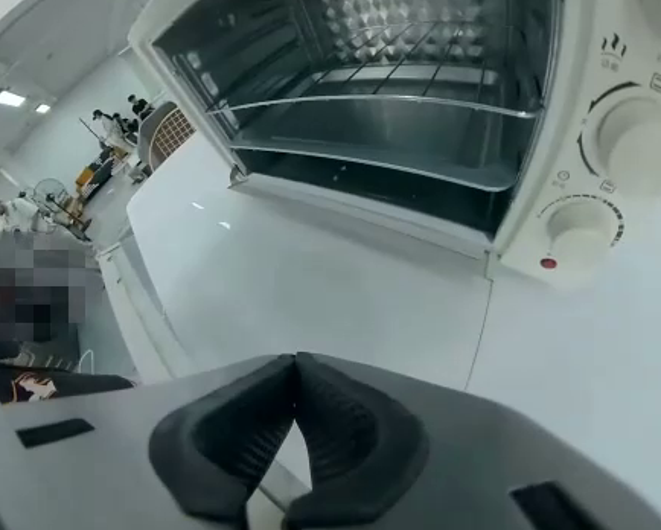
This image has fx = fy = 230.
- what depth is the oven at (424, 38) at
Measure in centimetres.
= 22.0
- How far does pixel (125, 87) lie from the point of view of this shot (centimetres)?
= 314.1
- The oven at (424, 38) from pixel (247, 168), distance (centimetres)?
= 31.4
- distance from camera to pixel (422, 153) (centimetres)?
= 16.3
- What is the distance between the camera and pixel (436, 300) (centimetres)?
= 20.1
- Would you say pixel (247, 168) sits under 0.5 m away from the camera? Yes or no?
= Yes
